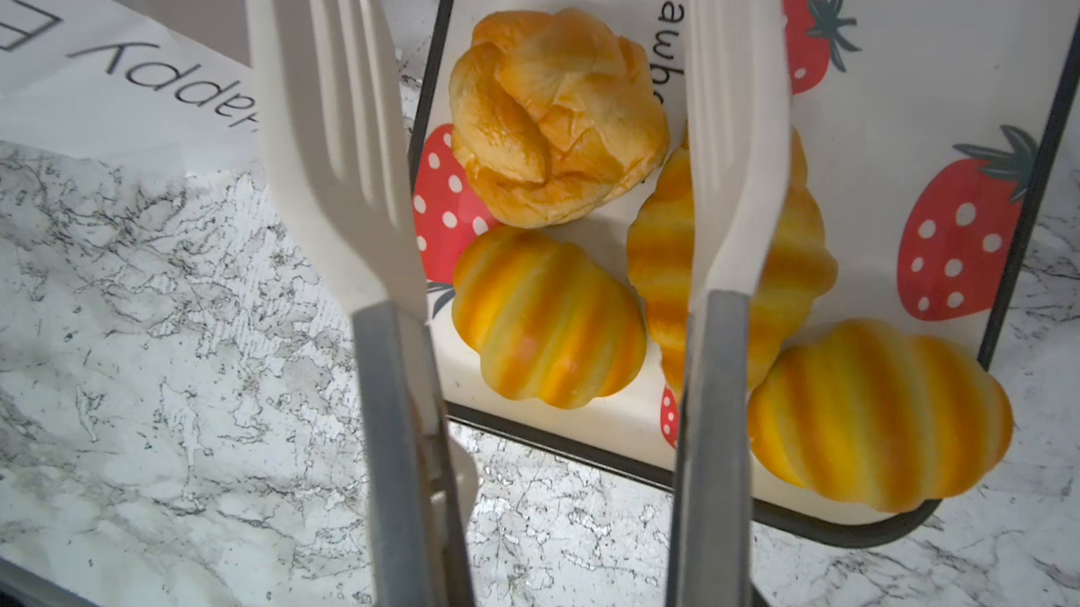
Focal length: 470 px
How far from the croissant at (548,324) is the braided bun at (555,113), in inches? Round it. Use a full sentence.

The segment joining the braided bun at (555,113) and the croissant at (548,324) has a length of 3 inches.

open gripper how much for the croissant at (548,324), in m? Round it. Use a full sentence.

In reality, the croissant at (548,324) is 0.08 meters wide.

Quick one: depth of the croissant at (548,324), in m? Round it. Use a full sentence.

In camera coordinates, the croissant at (548,324) has a depth of 0.18 meters.

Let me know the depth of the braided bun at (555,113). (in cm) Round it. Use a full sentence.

The z-distance from the camera to the braided bun at (555,113) is 19 centimeters.

